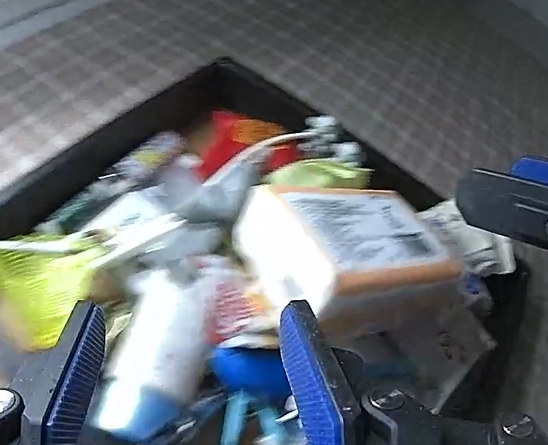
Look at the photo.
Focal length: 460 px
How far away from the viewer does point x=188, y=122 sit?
15.8 in
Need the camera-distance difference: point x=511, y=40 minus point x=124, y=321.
26.5 in
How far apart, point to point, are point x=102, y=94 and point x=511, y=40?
38.0 in
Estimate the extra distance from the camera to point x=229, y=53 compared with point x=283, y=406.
10.2 in
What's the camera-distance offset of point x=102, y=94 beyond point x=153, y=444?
7.5 in
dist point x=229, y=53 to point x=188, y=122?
6.2 in
